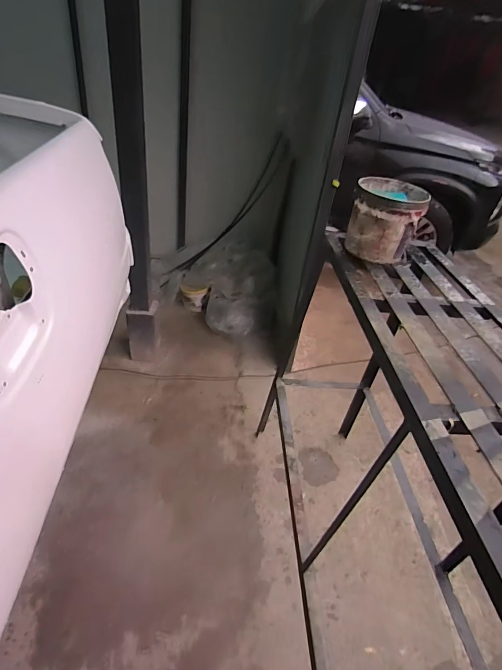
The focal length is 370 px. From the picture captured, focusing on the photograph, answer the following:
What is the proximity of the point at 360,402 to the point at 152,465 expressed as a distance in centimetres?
106.6

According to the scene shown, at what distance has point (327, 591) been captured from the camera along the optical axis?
1.457m

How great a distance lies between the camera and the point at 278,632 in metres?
1.326

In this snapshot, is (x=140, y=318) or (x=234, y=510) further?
(x=140, y=318)

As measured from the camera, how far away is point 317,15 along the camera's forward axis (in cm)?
190.8

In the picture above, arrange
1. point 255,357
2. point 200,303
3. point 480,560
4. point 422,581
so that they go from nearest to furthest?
point 480,560 → point 422,581 → point 255,357 → point 200,303

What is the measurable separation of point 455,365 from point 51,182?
91.0cm

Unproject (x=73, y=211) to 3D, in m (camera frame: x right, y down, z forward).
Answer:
(-0.403, -0.280, 0.850)

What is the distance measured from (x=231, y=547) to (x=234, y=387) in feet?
3.125

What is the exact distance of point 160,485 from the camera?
176.5cm

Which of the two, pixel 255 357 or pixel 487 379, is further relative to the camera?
pixel 255 357

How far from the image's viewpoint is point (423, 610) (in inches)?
56.94

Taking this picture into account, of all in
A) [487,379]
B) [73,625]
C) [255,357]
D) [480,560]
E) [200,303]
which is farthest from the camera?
[200,303]

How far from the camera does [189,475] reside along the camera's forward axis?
5.941 ft

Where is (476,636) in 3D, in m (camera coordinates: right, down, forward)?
(0.609, 0.814, 1.011)

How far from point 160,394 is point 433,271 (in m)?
1.628

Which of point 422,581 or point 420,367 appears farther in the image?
point 422,581

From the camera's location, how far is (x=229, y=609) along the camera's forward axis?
1362 mm

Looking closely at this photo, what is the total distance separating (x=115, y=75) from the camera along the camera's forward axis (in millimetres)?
1499

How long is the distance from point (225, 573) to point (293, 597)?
27.5 centimetres

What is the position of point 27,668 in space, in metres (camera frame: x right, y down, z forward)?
(-0.706, 1.054, 1.184)

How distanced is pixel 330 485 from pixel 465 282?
1243 millimetres

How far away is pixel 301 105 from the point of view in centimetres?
228.5
